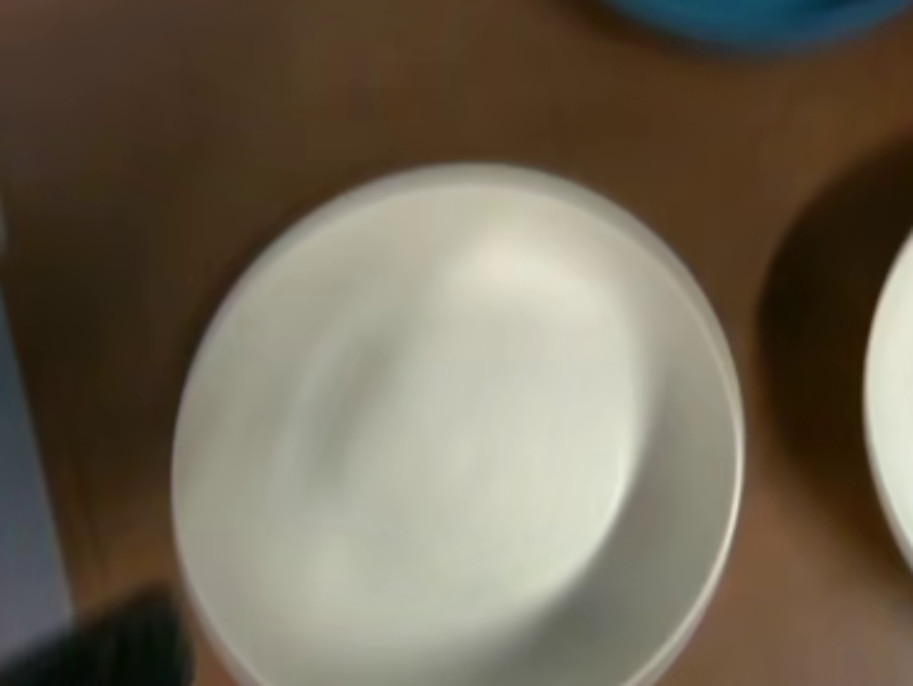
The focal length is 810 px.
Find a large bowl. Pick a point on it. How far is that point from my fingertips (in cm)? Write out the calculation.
Where the fingertips would meet: pixel (576, 626), depth: about 9.5 cm
Large bowl: pixel (461, 429), depth: about 32.6 cm
Ahead = object depth - fingertip depth = 32.6 - 9.5 = 23.1 cm
Right of the fingertips: about -4.7 cm
Down from the fingertips: about 0.6 cm
Distance = sqrt(ahead^2 + right^2 + down^2) = sqrt(23.1^2 + (-4.7)^2 + 0.6^2) = 23.6 cm
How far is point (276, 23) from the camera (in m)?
0.39
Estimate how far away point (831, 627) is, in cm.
29.2
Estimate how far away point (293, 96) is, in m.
0.38
